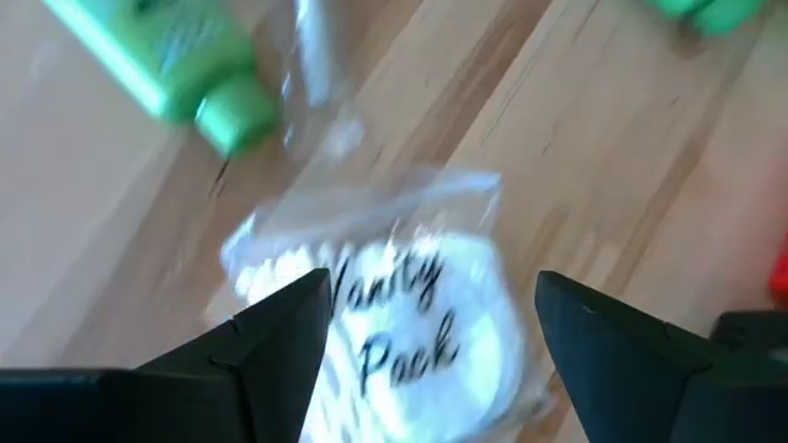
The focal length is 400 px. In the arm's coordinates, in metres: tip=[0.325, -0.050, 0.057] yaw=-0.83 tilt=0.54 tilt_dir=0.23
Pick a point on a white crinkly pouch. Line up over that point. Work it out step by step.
White crinkly pouch: pixel (425, 379)
Where the gripper would land: (410, 290)
Offset right in the image ~ 0.005 m
Offset up in the image ~ -0.029 m
Image right, in the arm's axes = (cos(yaw), sin(yaw)) = (cos(-0.83), sin(-0.83)) = (0.675, -0.738)
Image up, in the arm's axes = (-sin(yaw), cos(yaw)) = (0.738, 0.675)
Move = offset right * image right + offset up * image up = 0.005 * (0.675, -0.738) + (-0.029) * (0.738, 0.675) = (-0.018, -0.023) m
Goal = tip + move = (0.325, -0.050) + (-0.018, -0.023) = (0.307, -0.073) m
Distance to move = sqrt((-0.018)**2 + (-0.023)**2) = 0.029 m
Lined up before moving (within 0.02 m)? 0.029 >= 0.02, so no
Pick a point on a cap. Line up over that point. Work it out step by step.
Cap: pixel (237, 115)
Where the gripper would land: (410, 290)
Offset right in the image ~ -0.055 m
Offset up in the image ~ 0.054 m
Image right, in the arm's axes = (cos(yaw), sin(yaw)) = (cos(-0.83), sin(-0.83)) = (0.675, -0.738)
Image up, in the arm's axes = (-sin(yaw), cos(yaw)) = (0.738, 0.675)
Move = offset right * image right + offset up * image up = -0.055 * (0.675, -0.738) + 0.054 * (0.738, 0.675) = (0.003, 0.077) m
Goal = tip + move = (0.325, -0.050) + (0.003, 0.077) = (0.328, 0.027) m
Distance to move = sqrt(0.003**2 + 0.077**2) = 0.077 m
Lined up before moving (within 0.02 m)? 0.077 >= 0.02, so no
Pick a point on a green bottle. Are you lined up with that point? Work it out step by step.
Green bottle: pixel (174, 47)
Where the gripper would land: (410, 290)
Offset right in the image ~ -0.072 m
Offset up in the image ~ 0.071 m
Image right, in the arm's axes = (cos(yaw), sin(yaw)) = (cos(-0.83), sin(-0.83)) = (0.675, -0.738)
Image up, in the arm's axes = (-sin(yaw), cos(yaw)) = (0.738, 0.675)
Move = offset right * image right + offset up * image up = -0.072 * (0.675, -0.738) + 0.071 * (0.738, 0.675) = (0.004, 0.101) m
Goal = tip + move = (0.325, -0.050) + (0.004, 0.101) = (0.329, 0.051) m
Distance to move = sqrt(0.004**2 + 0.101**2) = 0.101 m
Lined up (within 0.02 m)? 0.101 >= 0.02, so no
